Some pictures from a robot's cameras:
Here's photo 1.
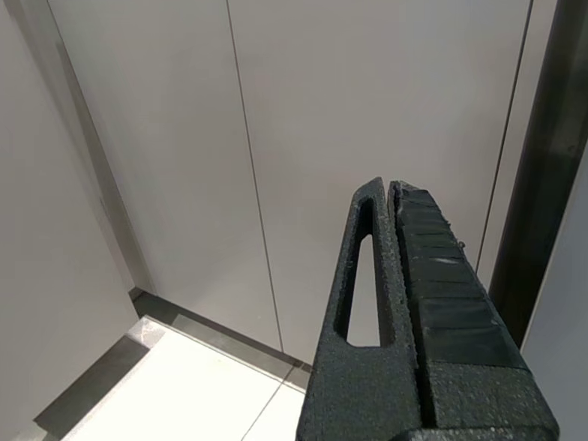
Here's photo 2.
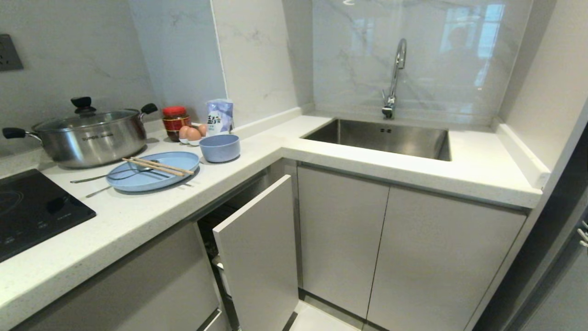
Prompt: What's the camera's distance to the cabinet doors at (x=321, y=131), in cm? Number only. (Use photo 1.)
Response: 55.6

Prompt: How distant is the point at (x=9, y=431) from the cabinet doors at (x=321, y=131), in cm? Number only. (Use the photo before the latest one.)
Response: 72.9

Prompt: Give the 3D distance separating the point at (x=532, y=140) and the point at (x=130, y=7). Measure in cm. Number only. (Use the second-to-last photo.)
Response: 49.0

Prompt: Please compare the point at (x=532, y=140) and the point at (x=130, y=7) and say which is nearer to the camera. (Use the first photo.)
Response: point at (x=532, y=140)

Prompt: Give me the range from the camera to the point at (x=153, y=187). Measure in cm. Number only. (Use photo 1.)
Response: 80.7

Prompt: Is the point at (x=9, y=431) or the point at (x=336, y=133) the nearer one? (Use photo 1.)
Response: point at (x=336, y=133)

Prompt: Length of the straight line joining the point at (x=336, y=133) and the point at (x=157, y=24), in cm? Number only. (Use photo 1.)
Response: 25.7

